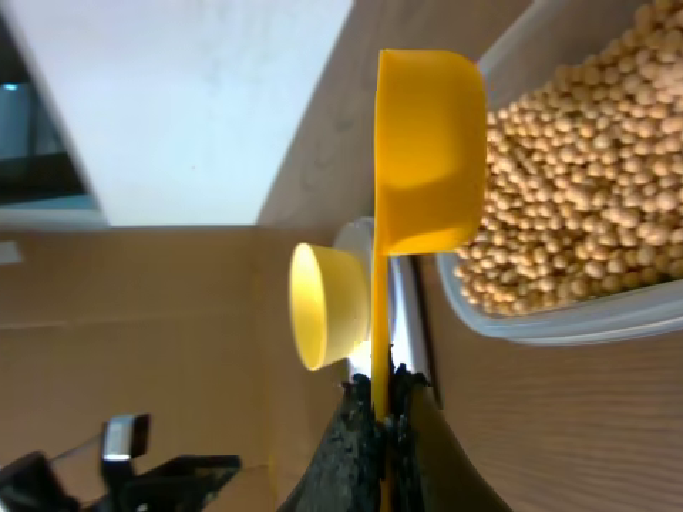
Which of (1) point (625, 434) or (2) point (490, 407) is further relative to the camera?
(2) point (490, 407)

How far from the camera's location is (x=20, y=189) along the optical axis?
1110mm

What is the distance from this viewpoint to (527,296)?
0.609 ft

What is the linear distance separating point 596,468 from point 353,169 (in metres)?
0.397

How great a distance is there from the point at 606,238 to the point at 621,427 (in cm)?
11.3

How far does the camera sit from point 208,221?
1.200 m

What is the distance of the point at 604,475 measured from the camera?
0.225 m

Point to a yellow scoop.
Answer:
[429,142]

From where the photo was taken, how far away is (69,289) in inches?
43.64

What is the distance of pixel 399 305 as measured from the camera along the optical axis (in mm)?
387

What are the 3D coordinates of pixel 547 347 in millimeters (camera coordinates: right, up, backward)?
(119, -53, -260)

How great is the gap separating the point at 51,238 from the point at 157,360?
38.1 cm

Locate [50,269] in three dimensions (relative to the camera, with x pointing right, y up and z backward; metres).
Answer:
(-0.672, -0.031, -1.111)

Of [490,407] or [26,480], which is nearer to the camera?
[490,407]

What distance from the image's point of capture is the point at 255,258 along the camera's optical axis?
4.065ft

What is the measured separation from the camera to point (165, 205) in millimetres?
1076

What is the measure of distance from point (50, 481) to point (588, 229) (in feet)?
1.758

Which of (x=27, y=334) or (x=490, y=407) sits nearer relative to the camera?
(x=490, y=407)
